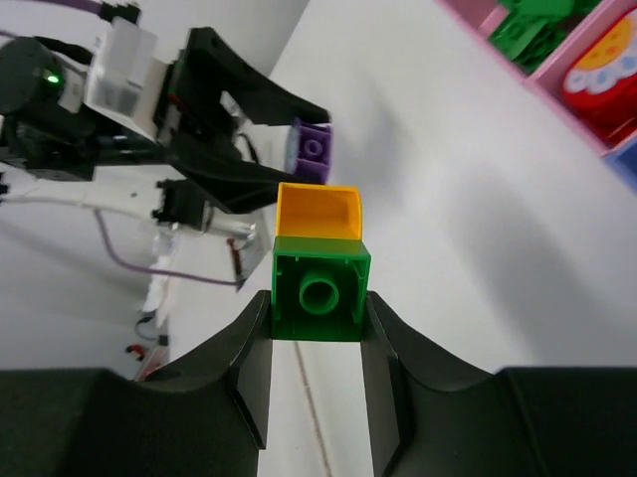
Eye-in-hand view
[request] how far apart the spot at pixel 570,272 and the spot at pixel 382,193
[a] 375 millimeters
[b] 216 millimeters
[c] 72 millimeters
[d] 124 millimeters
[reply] [b] 216 millimeters
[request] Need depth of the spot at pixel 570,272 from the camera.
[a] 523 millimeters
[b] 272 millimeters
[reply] [b] 272 millimeters
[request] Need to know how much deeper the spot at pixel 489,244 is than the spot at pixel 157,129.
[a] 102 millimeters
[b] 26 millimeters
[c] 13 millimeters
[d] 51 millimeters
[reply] [d] 51 millimeters
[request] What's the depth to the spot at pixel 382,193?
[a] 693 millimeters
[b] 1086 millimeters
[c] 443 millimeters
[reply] [c] 443 millimeters
